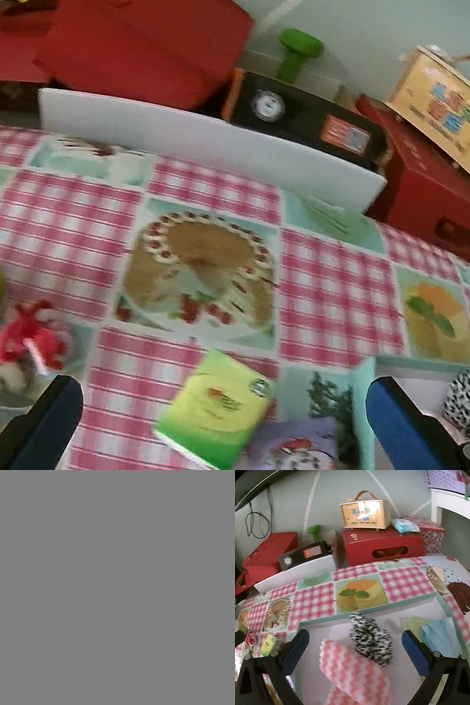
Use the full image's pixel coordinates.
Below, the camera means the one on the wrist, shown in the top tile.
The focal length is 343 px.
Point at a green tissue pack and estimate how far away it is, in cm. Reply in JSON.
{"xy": [216, 421], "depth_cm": 17.6}
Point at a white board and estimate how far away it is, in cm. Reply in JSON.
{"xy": [207, 144], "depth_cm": 34.0}
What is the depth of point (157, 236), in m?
0.263
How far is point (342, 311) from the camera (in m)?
0.272
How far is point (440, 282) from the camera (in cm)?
33.1
